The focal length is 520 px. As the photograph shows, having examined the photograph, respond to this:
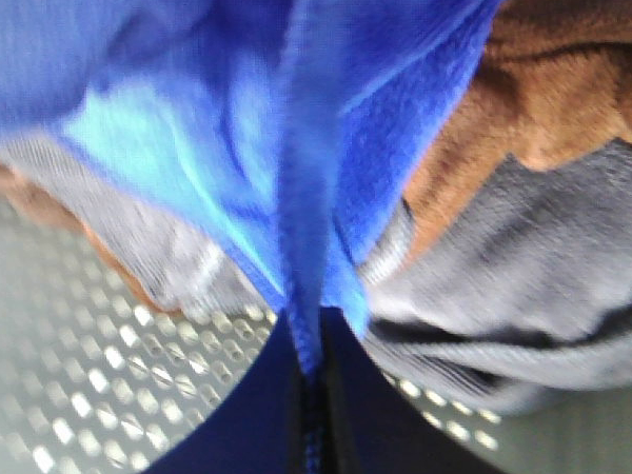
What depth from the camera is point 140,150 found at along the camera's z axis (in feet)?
0.518

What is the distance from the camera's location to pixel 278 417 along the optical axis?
0.249 ft

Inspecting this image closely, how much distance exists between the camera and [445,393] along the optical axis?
0.671ft

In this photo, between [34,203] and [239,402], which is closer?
[239,402]

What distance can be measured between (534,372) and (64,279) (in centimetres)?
19.1

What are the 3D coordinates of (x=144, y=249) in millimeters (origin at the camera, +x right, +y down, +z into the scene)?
(-67, 5, 202)

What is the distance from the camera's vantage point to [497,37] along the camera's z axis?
131 mm

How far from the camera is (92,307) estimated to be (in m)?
0.225

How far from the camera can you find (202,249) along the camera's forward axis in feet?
0.661

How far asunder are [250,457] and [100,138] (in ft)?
0.404

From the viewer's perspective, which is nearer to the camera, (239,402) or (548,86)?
(239,402)

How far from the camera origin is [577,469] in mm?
195

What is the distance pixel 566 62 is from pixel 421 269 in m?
0.073

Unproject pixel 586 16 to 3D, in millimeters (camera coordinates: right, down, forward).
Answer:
(63, -51, 121)

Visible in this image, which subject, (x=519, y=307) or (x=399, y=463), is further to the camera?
(x=519, y=307)

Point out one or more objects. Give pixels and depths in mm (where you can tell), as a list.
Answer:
- basket (68, 329): 218 mm
- towel (320, 138)

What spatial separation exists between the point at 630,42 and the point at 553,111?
2.3 centimetres

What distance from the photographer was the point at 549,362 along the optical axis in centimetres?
16.0
